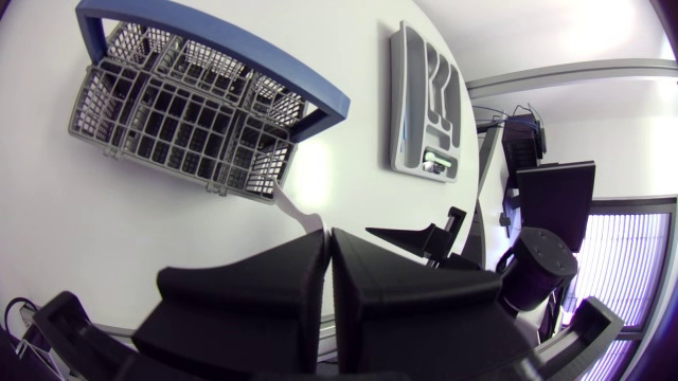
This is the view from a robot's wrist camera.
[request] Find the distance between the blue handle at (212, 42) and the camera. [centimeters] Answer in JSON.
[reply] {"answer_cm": 9.7}
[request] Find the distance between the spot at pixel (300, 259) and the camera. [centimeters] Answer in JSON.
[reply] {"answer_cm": 6.4}
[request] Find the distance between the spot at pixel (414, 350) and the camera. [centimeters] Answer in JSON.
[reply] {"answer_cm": 3.0}
